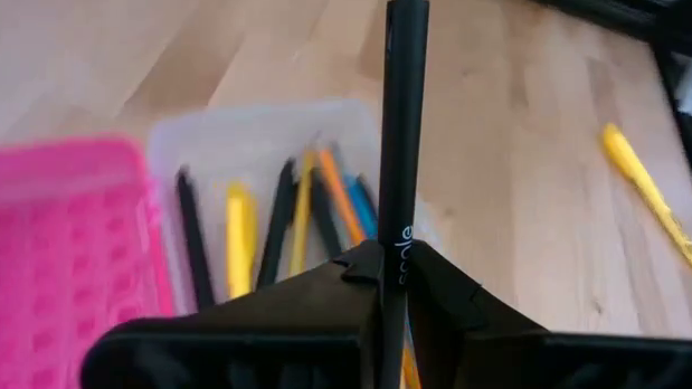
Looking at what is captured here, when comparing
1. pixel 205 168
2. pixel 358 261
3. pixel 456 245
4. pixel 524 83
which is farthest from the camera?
pixel 524 83

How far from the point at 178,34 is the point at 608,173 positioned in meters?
0.38

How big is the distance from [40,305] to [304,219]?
13.5cm

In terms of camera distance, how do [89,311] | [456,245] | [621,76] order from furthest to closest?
[621,76]
[456,245]
[89,311]

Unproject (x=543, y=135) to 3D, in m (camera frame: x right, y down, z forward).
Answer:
(0.174, -0.052, 0.318)

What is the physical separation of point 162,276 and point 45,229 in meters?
0.08

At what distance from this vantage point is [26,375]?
158mm

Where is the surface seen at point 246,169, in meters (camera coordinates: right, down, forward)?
(-0.063, -0.016, 0.231)

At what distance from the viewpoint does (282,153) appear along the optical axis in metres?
0.24

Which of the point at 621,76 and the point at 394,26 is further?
the point at 621,76

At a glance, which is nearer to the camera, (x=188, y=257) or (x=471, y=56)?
(x=188, y=257)

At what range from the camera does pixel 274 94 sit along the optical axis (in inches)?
10.67

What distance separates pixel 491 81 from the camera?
339mm

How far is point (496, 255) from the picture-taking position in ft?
0.81

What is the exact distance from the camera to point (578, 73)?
1.244 feet

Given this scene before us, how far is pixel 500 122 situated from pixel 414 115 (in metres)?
0.25

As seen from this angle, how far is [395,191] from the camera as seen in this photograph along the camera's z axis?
9.5cm

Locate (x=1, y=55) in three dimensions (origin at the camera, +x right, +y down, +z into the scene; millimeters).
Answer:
(-225, -91, 234)

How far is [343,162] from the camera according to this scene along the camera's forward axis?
240mm

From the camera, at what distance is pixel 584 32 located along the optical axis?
424 mm

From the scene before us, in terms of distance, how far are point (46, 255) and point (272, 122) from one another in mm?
138

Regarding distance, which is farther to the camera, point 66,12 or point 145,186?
point 66,12

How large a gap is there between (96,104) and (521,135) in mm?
323
